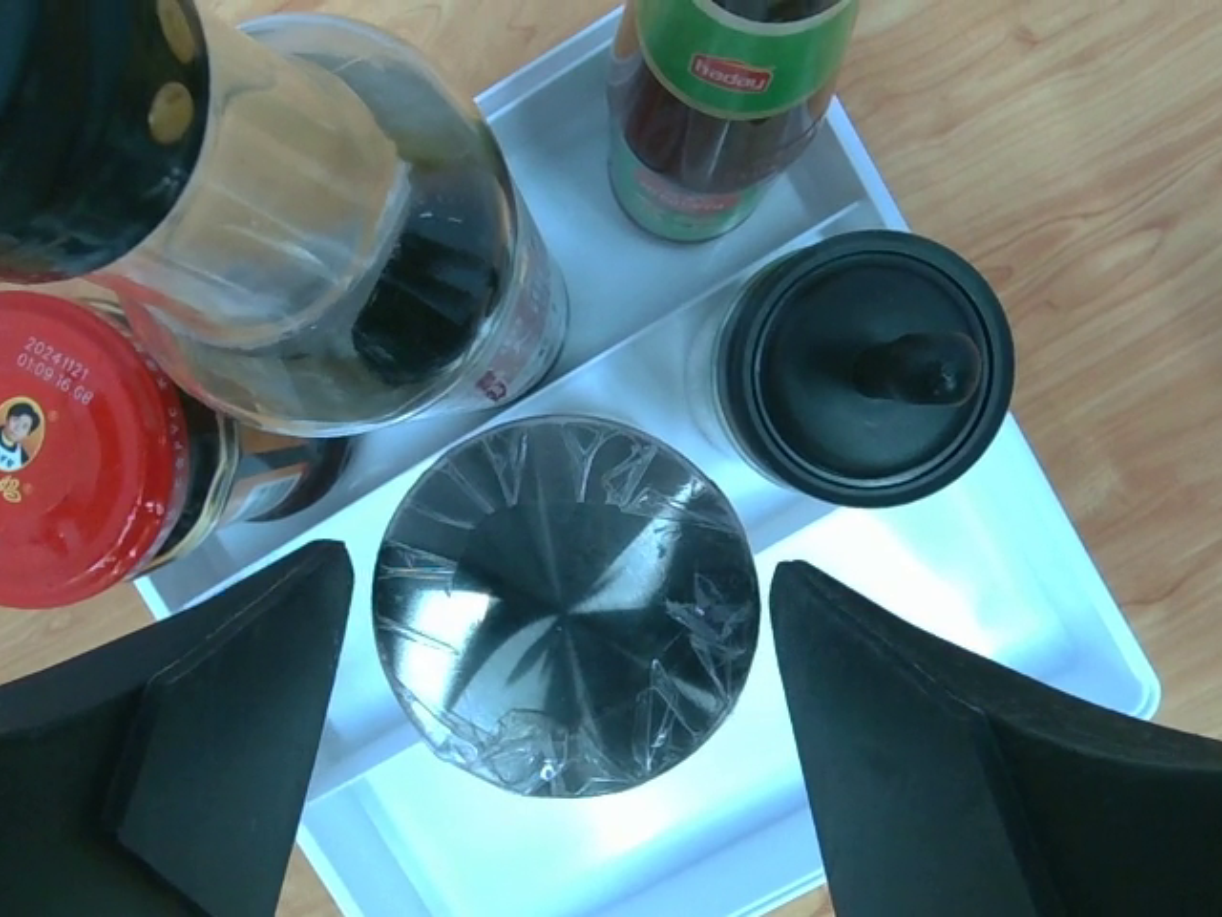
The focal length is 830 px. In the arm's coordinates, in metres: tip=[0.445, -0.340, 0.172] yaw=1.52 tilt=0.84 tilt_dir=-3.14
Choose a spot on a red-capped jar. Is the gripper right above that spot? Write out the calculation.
Red-capped jar: pixel (60, 472)
Spot straight below the gripper: (556, 569)
Offset right in the image ≈ -0.102 m
Offset up in the image ≈ 0.015 m
Image right, in the arm's axes = (cos(yaw), sin(yaw)) = (cos(1.52), sin(1.52)) = (0.051, 0.999)
Image up, in the arm's axes = (-sin(yaw), cos(yaw)) = (-0.999, 0.051)
Move = offset right × image right + offset up × image up = -0.102 × (0.051, 0.999) + 0.015 × (-0.999, 0.051) = (-0.020, -0.101) m
New position = tip + move = (0.445, -0.340) + (-0.020, -0.101) = (0.425, -0.441) m
Distance to move = √((-0.020)² + (-0.101)²) = 0.103 m
Lined up (within 0.02 m)? 0.103 ≥ 0.02, so no
